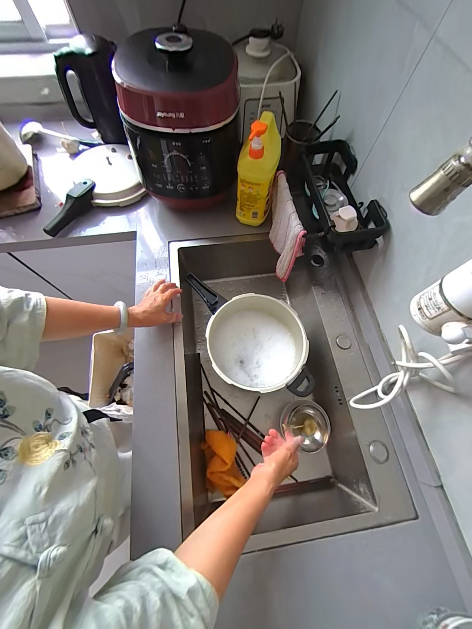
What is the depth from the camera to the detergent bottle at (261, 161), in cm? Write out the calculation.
Edges: (269, 111), (245, 225)
Real span parallel to the image plane ≈ 29.5 cm
Span in pixels = sqrt((269 - 245)^2 + (225 - 111)^2) = 116 px
Focal length ≈ 240 px
Depth = focal length * real span / span in pixels = 240 * 29.5 / 116 = 61.0 cm
